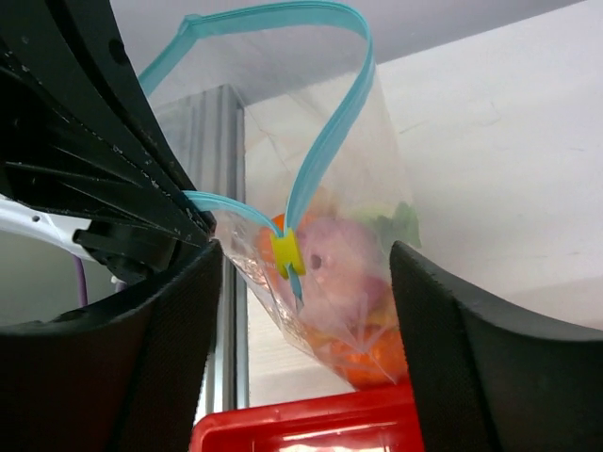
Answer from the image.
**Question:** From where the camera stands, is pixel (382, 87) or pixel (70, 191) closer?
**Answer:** The nearer one is pixel (70, 191).

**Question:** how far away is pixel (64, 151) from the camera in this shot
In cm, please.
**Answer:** 15.2 cm, roughly.

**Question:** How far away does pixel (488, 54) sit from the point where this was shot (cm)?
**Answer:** Maybe 46.9 cm.

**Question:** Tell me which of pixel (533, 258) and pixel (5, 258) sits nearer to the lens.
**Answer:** pixel (533, 258)

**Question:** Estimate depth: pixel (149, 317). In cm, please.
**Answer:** About 8.7 cm.

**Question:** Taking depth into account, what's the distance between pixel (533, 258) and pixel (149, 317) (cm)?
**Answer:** About 35.8 cm, straight-line.

